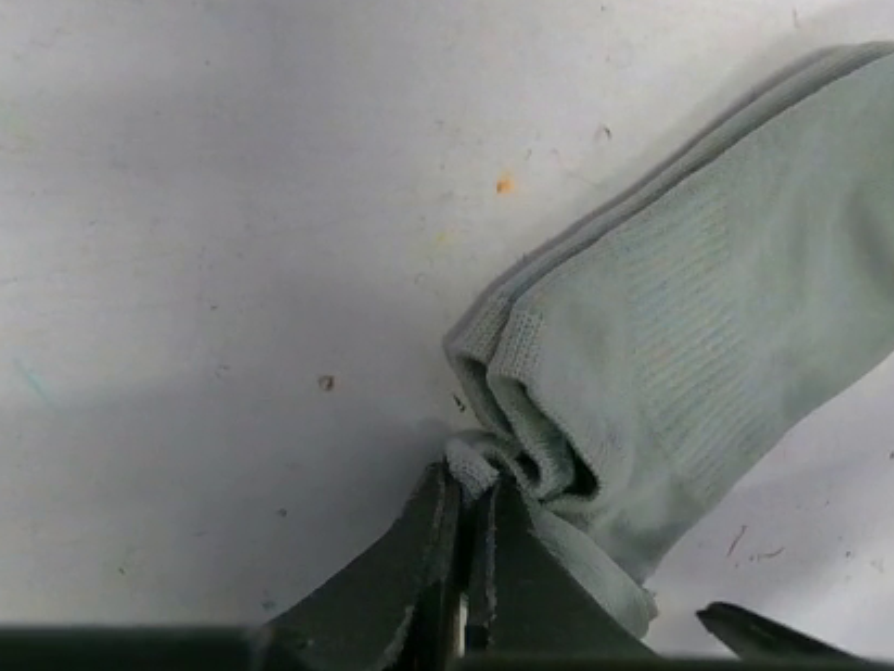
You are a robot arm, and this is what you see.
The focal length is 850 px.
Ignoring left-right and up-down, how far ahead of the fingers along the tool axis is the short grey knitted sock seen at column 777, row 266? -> 48mm
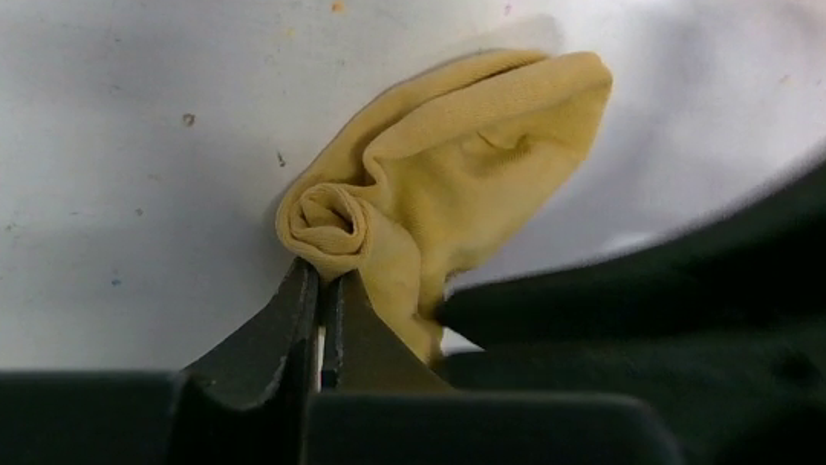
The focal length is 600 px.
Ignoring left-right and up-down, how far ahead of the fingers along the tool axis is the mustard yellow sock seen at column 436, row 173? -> 27mm
